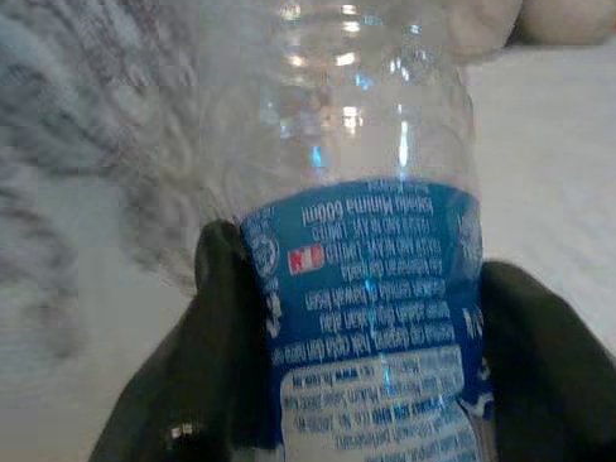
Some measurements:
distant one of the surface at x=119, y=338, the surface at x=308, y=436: surface at x=119, y=338
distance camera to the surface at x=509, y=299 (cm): 7.9
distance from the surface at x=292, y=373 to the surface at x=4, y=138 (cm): 11.8
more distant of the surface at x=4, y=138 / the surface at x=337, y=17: surface at x=4, y=138
